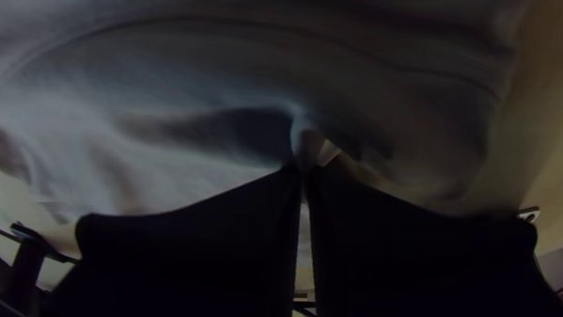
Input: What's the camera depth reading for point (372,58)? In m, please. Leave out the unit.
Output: 0.085
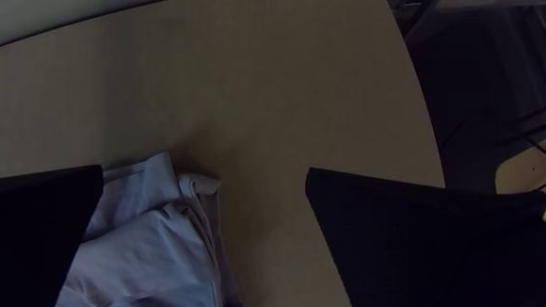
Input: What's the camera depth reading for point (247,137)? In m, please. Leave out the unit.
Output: 0.375
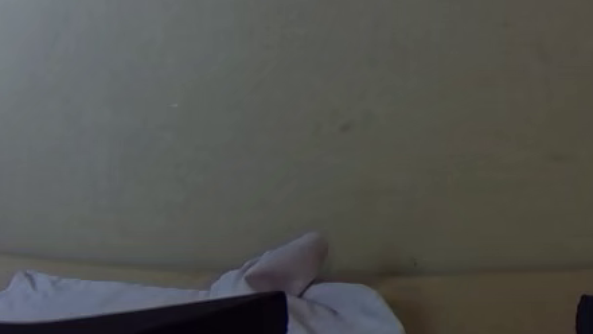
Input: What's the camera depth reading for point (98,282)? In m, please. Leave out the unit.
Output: 0.601
